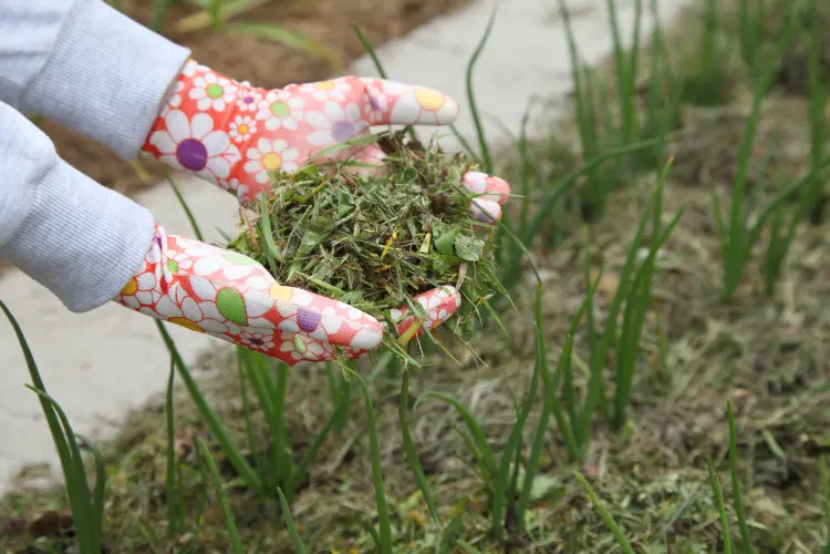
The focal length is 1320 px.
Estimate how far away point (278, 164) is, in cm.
75.2
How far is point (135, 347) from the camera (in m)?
0.934
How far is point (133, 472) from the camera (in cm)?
81.6
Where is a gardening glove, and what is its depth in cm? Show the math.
Pixel: (296, 136)
Edges: (166, 106), (508, 193)
Size in pixels = √((508 − 166)² + (193 − 106)²) = 353 px
Actual size ≈ 20.0 cm
Distance = focal length × actual size / size in pixels = 1320 × 20.0 / 353 = 74.8 cm
